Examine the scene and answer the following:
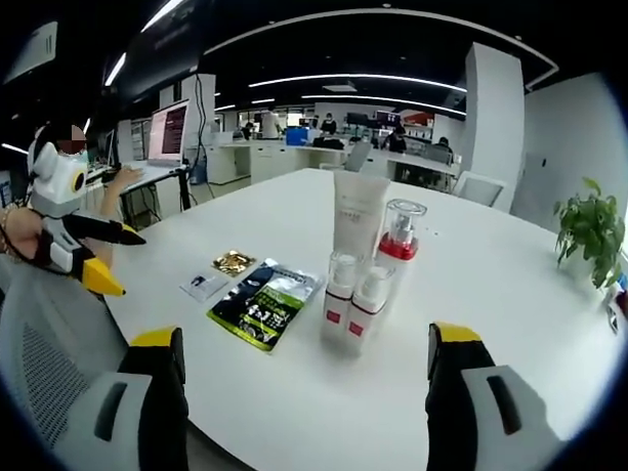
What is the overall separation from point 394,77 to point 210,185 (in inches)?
180.11

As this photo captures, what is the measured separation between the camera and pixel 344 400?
0.174 meters

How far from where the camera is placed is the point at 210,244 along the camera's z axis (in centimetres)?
44.1

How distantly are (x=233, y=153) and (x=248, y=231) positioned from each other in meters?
3.661

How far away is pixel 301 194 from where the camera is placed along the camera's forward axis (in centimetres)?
78.0

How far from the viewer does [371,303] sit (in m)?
0.183

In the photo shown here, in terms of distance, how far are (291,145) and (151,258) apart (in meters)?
2.716

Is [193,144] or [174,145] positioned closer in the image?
[174,145]

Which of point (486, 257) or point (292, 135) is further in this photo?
point (292, 135)

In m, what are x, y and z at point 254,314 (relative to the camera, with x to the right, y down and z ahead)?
(-0.080, 0.108, 0.274)

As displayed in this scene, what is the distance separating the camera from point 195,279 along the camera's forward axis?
0.333 metres

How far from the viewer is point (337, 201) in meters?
0.230

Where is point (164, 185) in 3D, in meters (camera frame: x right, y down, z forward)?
(-1.487, -0.497, 1.751)

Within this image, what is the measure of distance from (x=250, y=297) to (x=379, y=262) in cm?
19.4

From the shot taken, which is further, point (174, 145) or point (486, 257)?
point (174, 145)

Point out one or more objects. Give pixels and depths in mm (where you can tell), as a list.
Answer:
- red-collared pump bottle [399, 233]: 201 mm
- tall white tube [360, 213]: 221 mm
- green-and-dark packet [262, 303]: 292 mm
- potted plant [592, 230]
- silver sachet [203, 285]: 321 mm
- gold sachet [233, 261]: 387 mm

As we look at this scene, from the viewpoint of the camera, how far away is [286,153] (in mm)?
2677

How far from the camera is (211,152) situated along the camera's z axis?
3.280m
